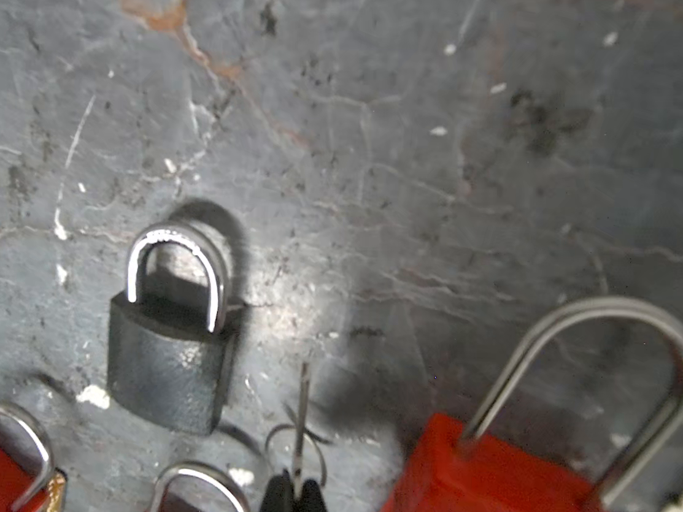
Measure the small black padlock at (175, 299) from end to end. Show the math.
Physical size: about 5.0 cm
Opposite edges: (156, 424), (188, 225)
Apparent size = sqrt((188 - 156)^2 + (424 - 225)^2) = 202 px
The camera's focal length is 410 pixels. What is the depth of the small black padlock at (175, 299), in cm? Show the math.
Distance = focal length * physical size / apparent size = 410 * 5.0 / 202 = 10.1 cm
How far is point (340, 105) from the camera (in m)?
0.083
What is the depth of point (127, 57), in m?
0.092
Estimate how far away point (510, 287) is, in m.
0.085
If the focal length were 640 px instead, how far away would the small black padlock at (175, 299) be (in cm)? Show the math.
Distance = focal length * physical size / apparent size = 640 * 5.0 / 202 = 15.8 cm
